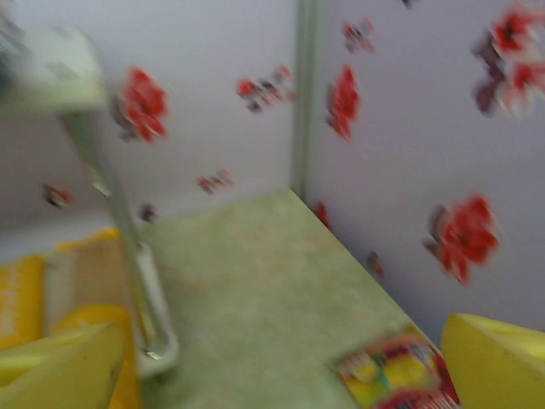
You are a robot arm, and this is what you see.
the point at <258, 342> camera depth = 43.2 centimeters.
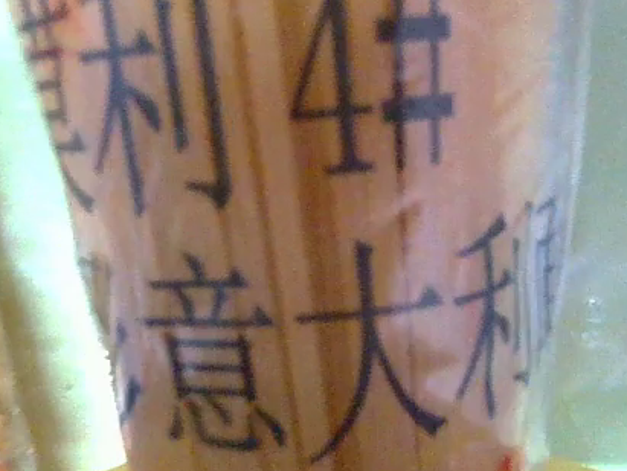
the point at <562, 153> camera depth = 7.6 centimeters.
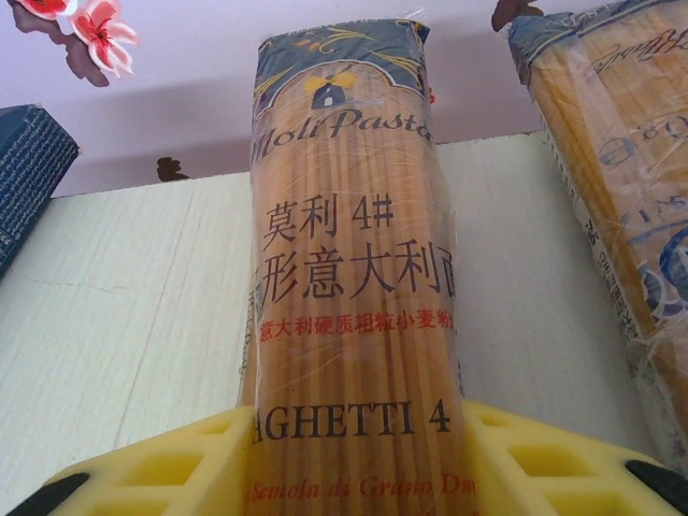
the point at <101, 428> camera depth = 13.3 centimeters.
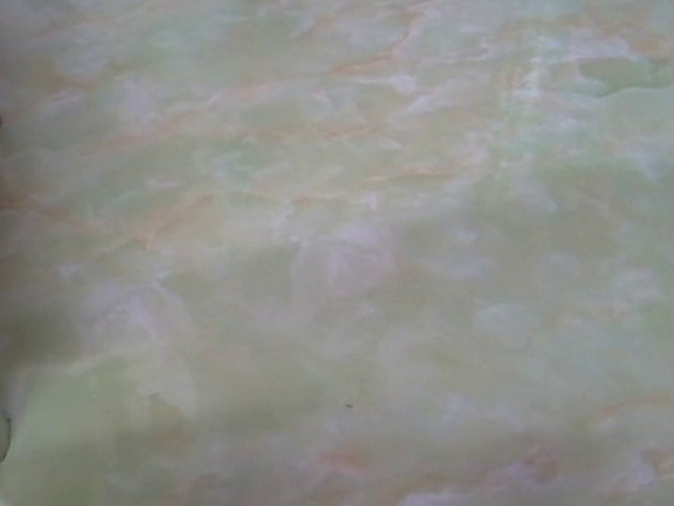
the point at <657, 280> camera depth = 21.6 centimeters.
